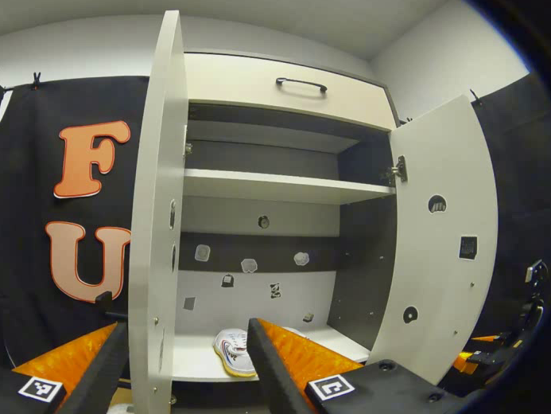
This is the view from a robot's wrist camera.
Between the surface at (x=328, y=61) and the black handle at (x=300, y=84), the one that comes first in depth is the black handle at (x=300, y=84).
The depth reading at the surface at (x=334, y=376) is 8.5 cm.
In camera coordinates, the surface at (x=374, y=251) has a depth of 65.5 cm.
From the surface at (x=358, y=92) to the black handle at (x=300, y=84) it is 17.5 cm.
